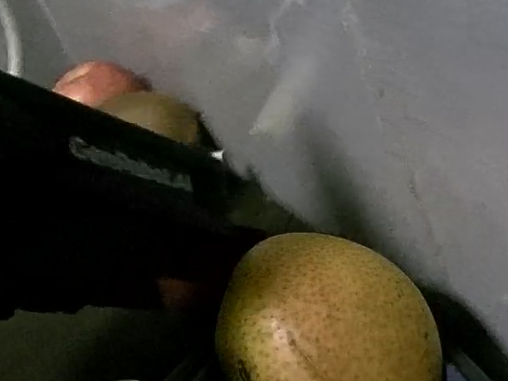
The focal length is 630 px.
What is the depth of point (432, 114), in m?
0.120
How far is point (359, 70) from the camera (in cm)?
13.3
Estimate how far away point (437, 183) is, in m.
0.136
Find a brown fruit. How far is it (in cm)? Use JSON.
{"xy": [328, 343], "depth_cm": 11.6}
